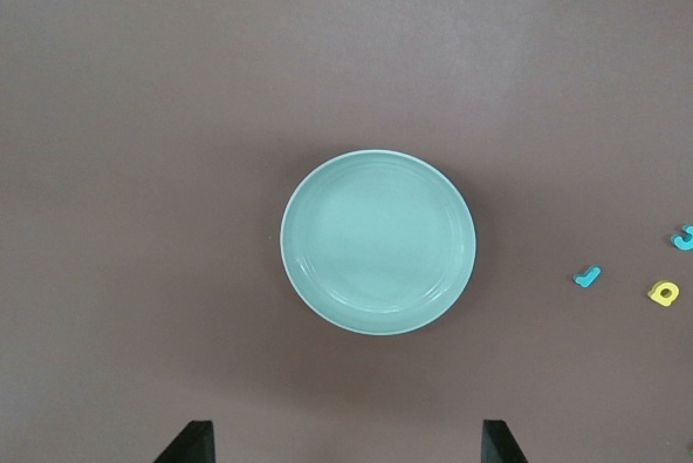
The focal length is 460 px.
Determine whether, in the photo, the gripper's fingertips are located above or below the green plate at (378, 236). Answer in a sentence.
In the photo, the gripper's fingertips are below the green plate at (378, 236).
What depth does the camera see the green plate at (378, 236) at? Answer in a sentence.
Measured from the camera, the green plate is 47.3 cm away.
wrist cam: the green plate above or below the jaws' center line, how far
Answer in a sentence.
Relative to where the jaws point in the wrist view, the green plate is 5.8 cm up.
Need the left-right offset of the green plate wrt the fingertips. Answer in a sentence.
The side-to-side move that centers the gripper on the green plate is 1.0 cm right.
